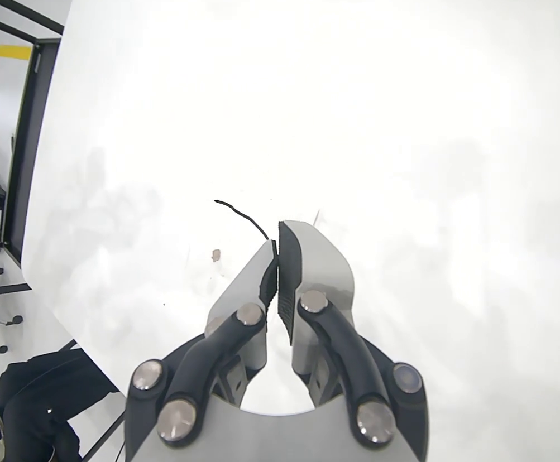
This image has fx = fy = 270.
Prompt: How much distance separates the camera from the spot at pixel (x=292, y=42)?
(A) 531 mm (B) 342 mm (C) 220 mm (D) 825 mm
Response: C

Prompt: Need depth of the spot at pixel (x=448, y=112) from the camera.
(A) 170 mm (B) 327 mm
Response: A

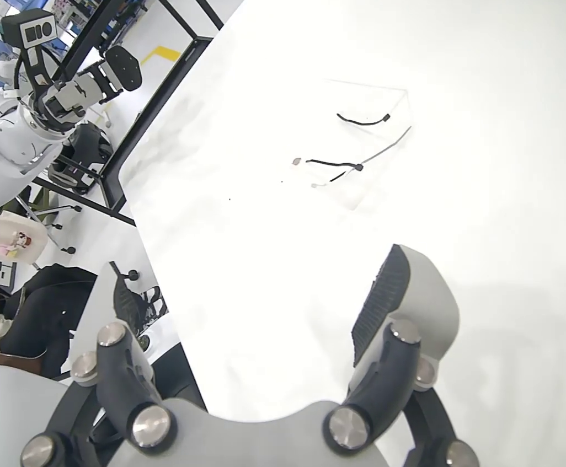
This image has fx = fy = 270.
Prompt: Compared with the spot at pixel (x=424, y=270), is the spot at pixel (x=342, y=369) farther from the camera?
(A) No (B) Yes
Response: B

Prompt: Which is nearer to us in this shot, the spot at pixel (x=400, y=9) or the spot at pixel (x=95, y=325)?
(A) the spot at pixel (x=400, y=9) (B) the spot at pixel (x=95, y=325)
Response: B

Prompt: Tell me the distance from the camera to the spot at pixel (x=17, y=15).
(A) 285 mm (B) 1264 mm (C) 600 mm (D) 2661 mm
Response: A

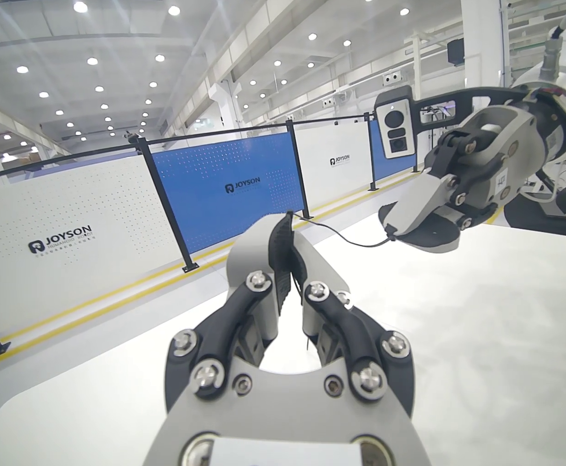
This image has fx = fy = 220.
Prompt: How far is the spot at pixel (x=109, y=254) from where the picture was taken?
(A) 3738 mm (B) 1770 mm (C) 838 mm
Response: B

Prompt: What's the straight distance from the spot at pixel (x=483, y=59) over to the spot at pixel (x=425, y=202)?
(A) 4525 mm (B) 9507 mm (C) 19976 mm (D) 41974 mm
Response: A

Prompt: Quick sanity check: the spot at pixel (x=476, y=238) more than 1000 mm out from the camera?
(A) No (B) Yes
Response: A

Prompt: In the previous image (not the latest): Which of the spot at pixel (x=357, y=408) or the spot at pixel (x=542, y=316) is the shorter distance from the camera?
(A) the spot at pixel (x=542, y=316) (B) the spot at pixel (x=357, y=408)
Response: B

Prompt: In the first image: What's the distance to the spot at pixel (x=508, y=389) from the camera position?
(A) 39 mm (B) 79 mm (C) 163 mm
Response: C

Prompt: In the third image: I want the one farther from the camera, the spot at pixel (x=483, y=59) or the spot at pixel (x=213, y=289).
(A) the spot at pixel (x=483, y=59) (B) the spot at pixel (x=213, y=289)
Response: A

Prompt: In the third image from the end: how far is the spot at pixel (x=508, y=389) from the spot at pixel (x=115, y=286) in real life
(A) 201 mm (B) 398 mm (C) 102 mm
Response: B

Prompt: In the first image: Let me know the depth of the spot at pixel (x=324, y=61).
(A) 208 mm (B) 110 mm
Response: A

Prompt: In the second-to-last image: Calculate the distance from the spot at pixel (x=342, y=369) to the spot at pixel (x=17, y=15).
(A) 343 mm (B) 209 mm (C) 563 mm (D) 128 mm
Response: C

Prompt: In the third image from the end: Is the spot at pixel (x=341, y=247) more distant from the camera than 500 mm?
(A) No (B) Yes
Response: A

